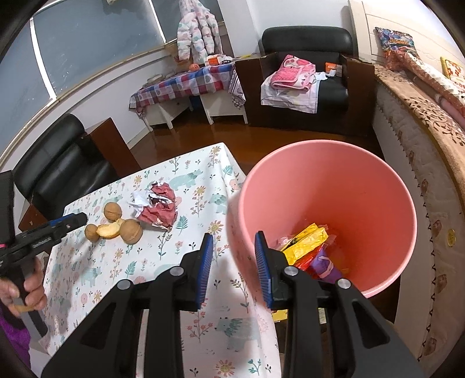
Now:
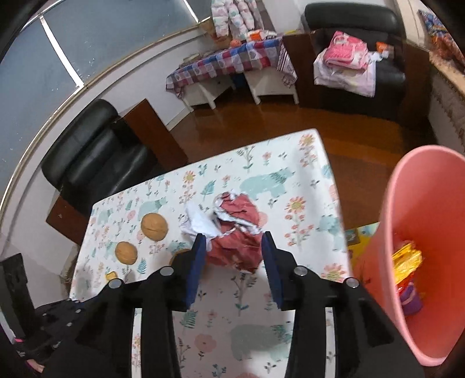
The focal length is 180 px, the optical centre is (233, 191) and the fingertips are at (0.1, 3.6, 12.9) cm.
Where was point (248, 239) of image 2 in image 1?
[164, 207]
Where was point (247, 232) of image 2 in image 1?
[165, 203]
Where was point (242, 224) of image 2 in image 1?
[163, 199]
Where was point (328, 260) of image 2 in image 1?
[212, 219]
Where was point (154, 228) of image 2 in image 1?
[112, 211]
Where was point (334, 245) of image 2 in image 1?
[217, 210]
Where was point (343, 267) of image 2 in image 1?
[221, 222]
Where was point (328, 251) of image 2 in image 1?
[213, 213]
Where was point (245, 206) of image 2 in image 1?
[166, 190]
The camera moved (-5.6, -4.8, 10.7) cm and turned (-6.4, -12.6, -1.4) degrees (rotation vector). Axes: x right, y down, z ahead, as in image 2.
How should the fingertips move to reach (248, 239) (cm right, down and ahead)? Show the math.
In image 1: (164, 207)
Lens distortion: small
Without the rotation = (164, 207) rotated by (6.4, 12.6, 1.4) degrees = (207, 185)
Disparity in y = 185 - 239 = -54 px
Pixels from centre = 185 - 191 = -6 px
Depth = (focal length * move down - pixels from centre * move ahead) / disparity = (180 * (-4.8) - (-6) * 10.7) / (-54) = (-864 - (-64.2)) / (-54) = -799.8 / (-54) = 14.8 cm
Right of the camera = (x - centre x) * depth / focal length = (248 - 233) * 14.8 / 180 = 1.2 cm
Down from the camera = (y - centre y) * depth / focal length = (239 - 191) * 14.8 / 180 = 3.9 cm
Offset = (right, down, depth) - fingertips = (1.2, 3.9, 14.8) - (0.1, 3.6, 12.9) = (1.1, 0.3, 1.9) cm
Between the fingers? no
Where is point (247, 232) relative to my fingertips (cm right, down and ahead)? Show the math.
In image 1: (165, 203)
Lens distortion: small
Without the rotation = (165, 203) rotated by (6.4, 12.6, 1.4) degrees = (207, 182)
Disparity in y = 182 - 232 = -50 px
Pixels from centre = 182 - 191 = -9 px
Depth = (focal length * move down - pixels from centre * move ahead) / disparity = (180 * (-4.8) - (-9) * 10.7) / (-50) = (-864 - (-96.3)) / (-50) = -767.7 / (-50) = 15.4 cm
Right of the camera = (x - centre x) * depth / focal length = (247 - 233) * 15.4 / 180 = 1.2 cm
Down from the camera = (y - centre y) * depth / focal length = (232 - 191) * 15.4 / 180 = 3.5 cm
Offset = (right, down, depth) - fingertips = (1.2, 3.5, 15.4) - (0.1, 3.6, 12.9) = (1.1, -0.1, 2.5) cm
Between the fingers? no
